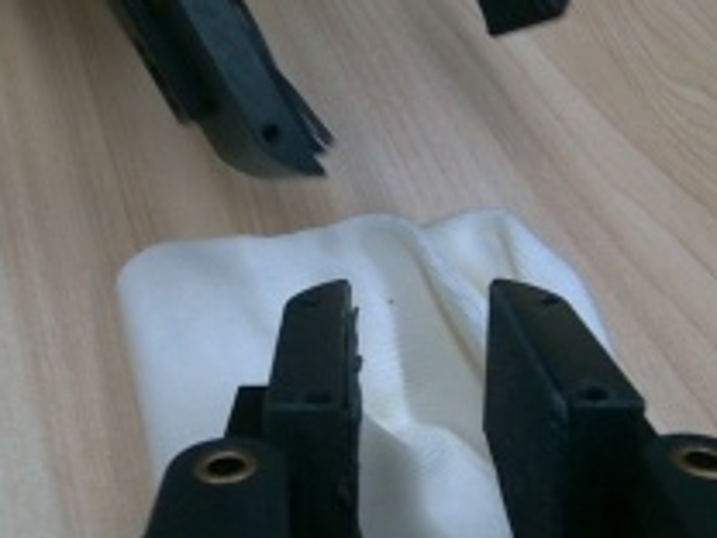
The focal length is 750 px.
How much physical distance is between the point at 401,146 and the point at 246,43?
0.083 m

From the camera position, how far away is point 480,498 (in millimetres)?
109

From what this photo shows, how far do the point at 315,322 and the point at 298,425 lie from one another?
0.061ft

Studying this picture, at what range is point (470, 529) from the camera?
103 mm

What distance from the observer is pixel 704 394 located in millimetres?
173

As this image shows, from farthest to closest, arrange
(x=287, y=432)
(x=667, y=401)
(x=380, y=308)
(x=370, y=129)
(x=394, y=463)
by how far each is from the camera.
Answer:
(x=370, y=129) → (x=667, y=401) → (x=380, y=308) → (x=394, y=463) → (x=287, y=432)

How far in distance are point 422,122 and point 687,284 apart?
0.080 m

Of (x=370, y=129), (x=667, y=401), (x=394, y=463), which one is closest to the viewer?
(x=394, y=463)

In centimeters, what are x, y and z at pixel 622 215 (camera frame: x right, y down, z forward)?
(7.0, -1.4, 19.8)

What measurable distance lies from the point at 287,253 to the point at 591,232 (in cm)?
8.7

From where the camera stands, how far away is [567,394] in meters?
0.070

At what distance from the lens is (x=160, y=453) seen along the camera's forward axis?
0.382ft

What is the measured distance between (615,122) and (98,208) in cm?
14.3

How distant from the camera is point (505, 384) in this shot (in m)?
0.085

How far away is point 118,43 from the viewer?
0.199 m

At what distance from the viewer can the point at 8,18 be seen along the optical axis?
7.74 inches

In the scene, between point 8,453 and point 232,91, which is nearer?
point 232,91

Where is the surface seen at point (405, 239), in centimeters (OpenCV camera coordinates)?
(0.9, -0.6, 15.0)

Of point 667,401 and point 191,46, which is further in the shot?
point 667,401

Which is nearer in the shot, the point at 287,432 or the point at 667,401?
the point at 287,432

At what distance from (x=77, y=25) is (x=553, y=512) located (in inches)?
7.12

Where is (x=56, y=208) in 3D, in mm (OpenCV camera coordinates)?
(-68, -14, 169)

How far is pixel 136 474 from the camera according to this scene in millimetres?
142
